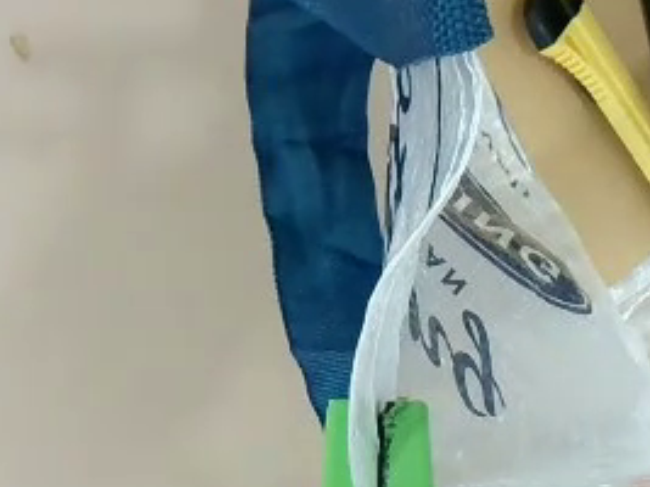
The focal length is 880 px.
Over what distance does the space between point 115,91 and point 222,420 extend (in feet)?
0.492

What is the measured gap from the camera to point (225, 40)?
0.356 meters

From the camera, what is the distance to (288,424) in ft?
1.280

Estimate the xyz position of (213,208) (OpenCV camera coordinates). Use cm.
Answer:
(-4.7, -1.5, 36.9)

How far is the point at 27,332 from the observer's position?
37.1cm

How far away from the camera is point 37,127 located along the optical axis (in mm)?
355

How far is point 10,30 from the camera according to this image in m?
0.346

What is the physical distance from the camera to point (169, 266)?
372 mm

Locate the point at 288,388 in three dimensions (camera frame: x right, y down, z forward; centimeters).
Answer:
(-1.6, 6.4, 38.6)

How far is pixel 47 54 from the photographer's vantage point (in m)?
0.349

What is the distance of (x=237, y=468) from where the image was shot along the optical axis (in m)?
0.392

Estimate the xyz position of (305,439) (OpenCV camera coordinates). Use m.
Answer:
(-0.009, 0.088, 0.392)

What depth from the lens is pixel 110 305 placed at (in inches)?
14.66
